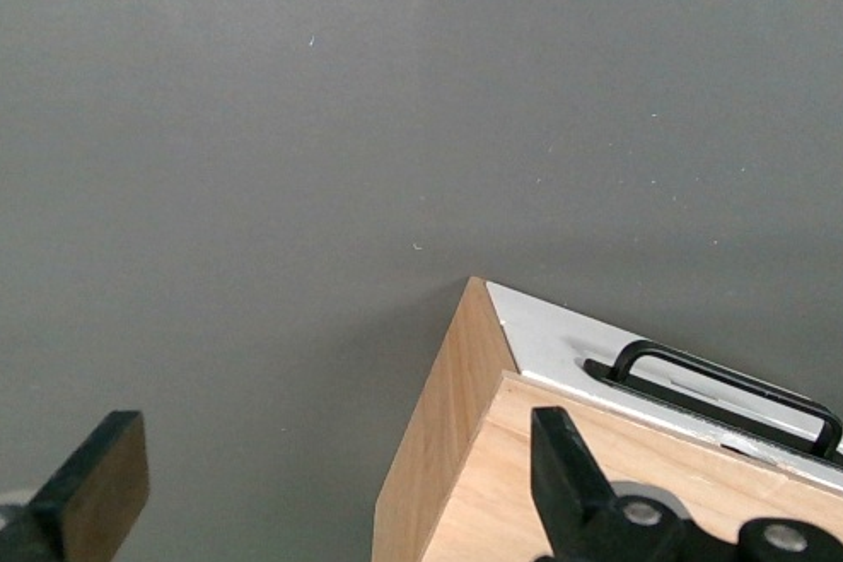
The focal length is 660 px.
Prompt: Relative to my fingertips, how far to the side is the black bar handle?
Response: From here, 0.312 m right.

Prompt: What advance is still needed to bring the fingertips level with the black bar handle?
Response: 0.271 m ahead.

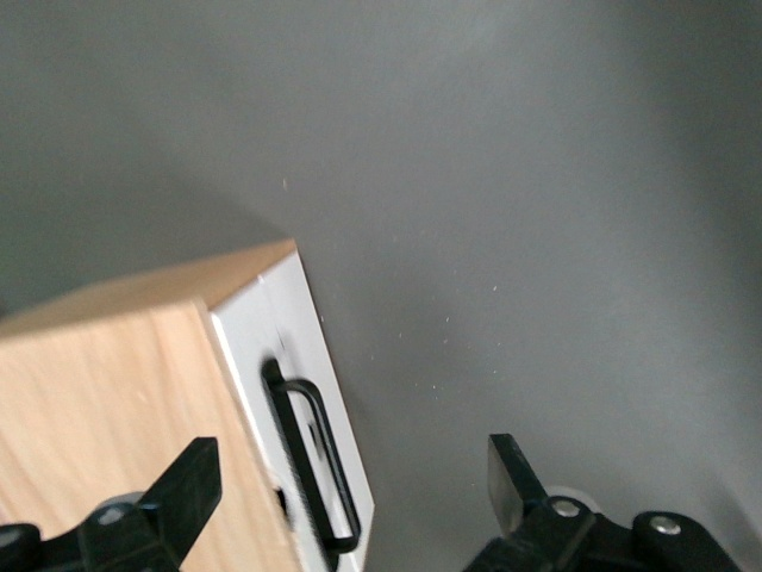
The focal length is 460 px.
Prompt: Relative to my fingertips, how far to the side is the black bar handle?
Response: From here, 0.031 m left.

Prompt: What advance is still needed to bring the fingertips level with the black bar handle?
Response: 0.202 m ahead.

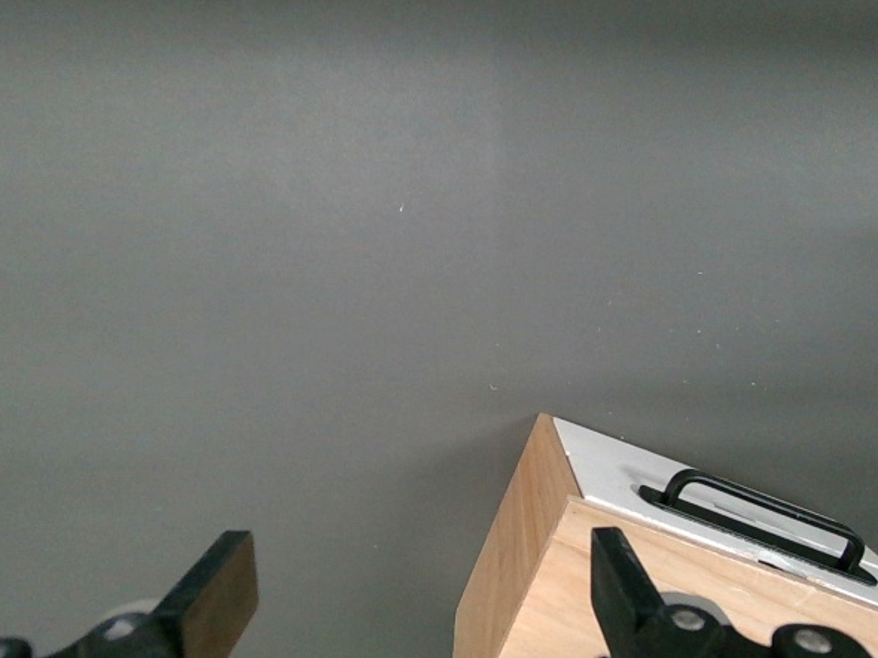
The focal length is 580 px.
Prompt: Relative to my fingertips, how far to the side is the black bar handle?
Response: From here, 0.312 m right.

Prompt: What advance is still needed to bring the fingertips level with the black bar handle?
Response: 0.271 m ahead.

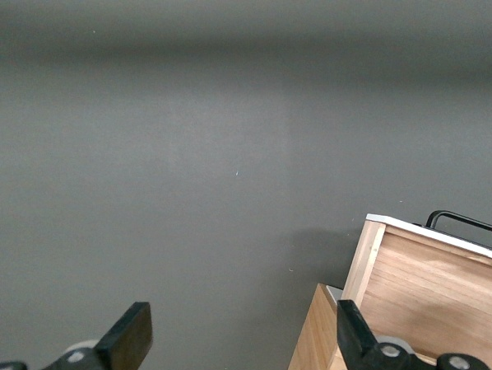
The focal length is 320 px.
Prompt: Relative to my fingertips, how far to the side is the black bar handle?
Response: From here, 0.250 m right.

Prompt: What advance is still needed to bring the fingertips level with the black bar handle?
Response: 0.277 m ahead.

